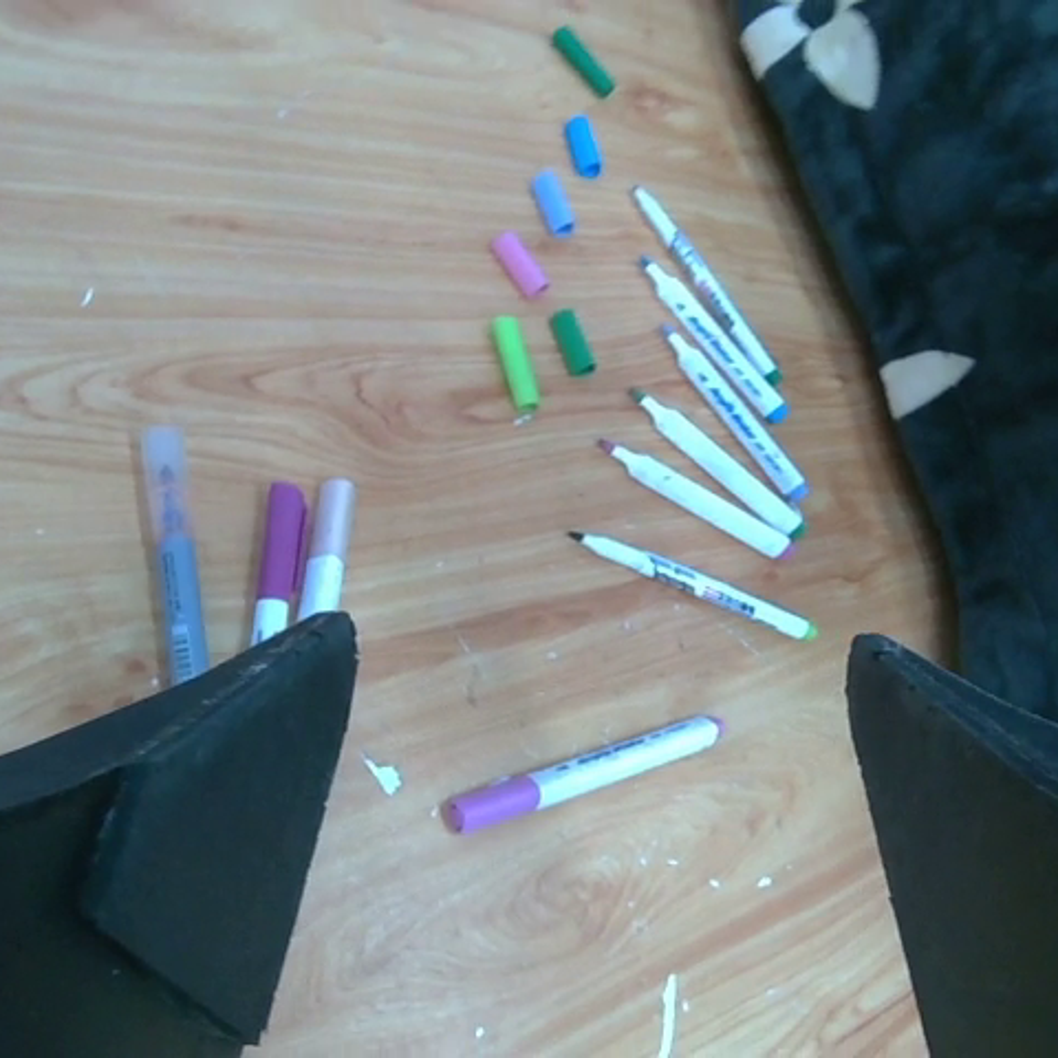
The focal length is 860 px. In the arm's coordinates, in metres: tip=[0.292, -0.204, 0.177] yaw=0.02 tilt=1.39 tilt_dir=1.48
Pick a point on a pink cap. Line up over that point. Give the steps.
Pink cap: at (523, 270)
Going straight down, the gripper lands at: (333, 797)
Gap right in the picture ≈ 0.042 m
Gap up in the picture ≈ 0.237 m
Picture right, in the arm's axes = (cos(yaw), sin(yaw)) = (cos(0.02), sin(0.02)) = (1.000, 0.020)
Picture up, in the arm's axes = (-sin(yaw), cos(yaw)) = (-0.020, 1.000)
Move = gap right · picture right + gap up · picture up = 0.042 · (1.000, 0.020) + 0.237 · (-0.020, 1.000) = (0.037, 0.238) m
New position = tip + move = (0.292, -0.204) + (0.037, 0.238) = (0.329, 0.034) m
Length of the move = √(0.037² + 0.238²) = 0.241 m
Lined up to begin with (within 0.02 m)? 0.241 ≥ 0.02, so no
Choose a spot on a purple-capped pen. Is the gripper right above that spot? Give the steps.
Purple-capped pen: at (287, 501)
Going straight down, the gripper lands at: (333, 797)
Gap right in the picture ≈ -0.035 m
Gap up in the picture ≈ 0.092 m
Picture right, in the arm's axes = (cos(yaw), sin(yaw)) = (cos(0.02), sin(0.02)) = (1.000, 0.020)
Picture up, in the arm's axes = (-sin(yaw), cos(yaw)) = (-0.020, 1.000)
Move = gap right · picture right + gap up · picture up = -0.035 · (1.000, 0.020) + 0.092 · (-0.020, 1.000) = (-0.037, 0.091) m
New position = tip + move = (0.292, -0.204) + (-0.037, 0.091) = (0.255, -0.113) m
Length of the move = √((-0.037)² + 0.091²) = 0.098 m
Lined up (within 0.02 m)? 0.098 ≥ 0.02, so no
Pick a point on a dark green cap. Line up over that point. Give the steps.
Dark green cap: at (567, 38)
Going straight down, the gripper lands at: (333, 797)
Gap right in the picture ≈ 0.052 m
Gap up in the picture ≈ 0.409 m
Picture right, in the arm's axes = (cos(yaw), sin(yaw)) = (cos(0.02), sin(0.02)) = (1.000, 0.020)
Picture up, in the arm's axes = (-sin(yaw), cos(yaw)) = (-0.020, 1.000)
Move = gap right · picture right + gap up · picture up = 0.052 · (1.000, 0.020) + 0.409 · (-0.020, 1.000) = (0.044, 0.410) m
New position = tip + move = (0.292, -0.204) + (0.044, 0.410) = (0.336, 0.206) m
Length of the move = √(0.044² + 0.410²) = 0.412 m
Lined up to begin with (within 0.02 m)? 0.412 ≥ 0.02, so no
